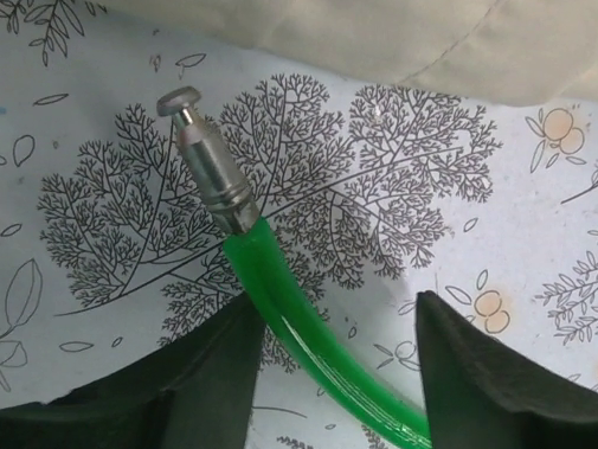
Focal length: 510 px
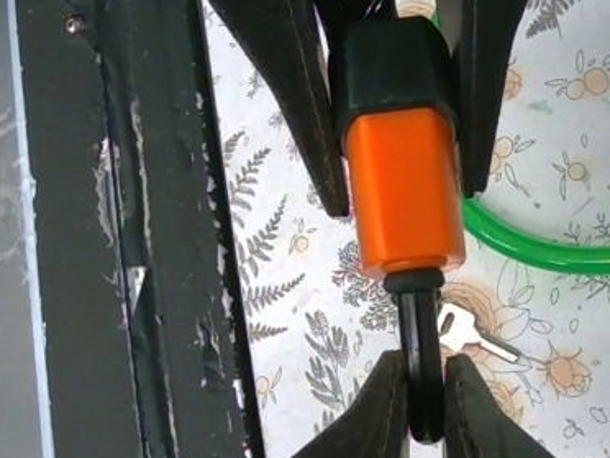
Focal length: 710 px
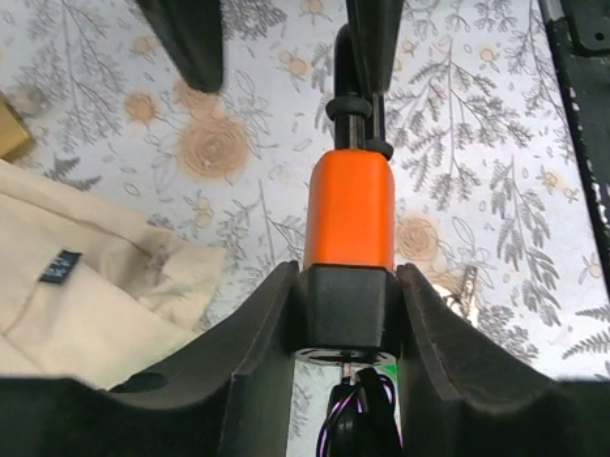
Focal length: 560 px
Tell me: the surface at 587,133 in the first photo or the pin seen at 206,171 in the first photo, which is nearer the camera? pin seen at 206,171 in the first photo
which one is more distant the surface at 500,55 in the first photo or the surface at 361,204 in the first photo surface at 361,204 in the first photo
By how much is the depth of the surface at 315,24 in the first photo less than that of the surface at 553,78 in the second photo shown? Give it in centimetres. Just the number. 21.5
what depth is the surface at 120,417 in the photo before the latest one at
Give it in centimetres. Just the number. 39.1
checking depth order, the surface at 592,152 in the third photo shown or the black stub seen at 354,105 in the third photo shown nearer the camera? black stub seen at 354,105 in the third photo shown
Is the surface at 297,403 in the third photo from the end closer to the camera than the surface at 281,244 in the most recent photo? Yes.
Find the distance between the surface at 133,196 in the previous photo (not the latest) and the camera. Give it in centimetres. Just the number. 41.9
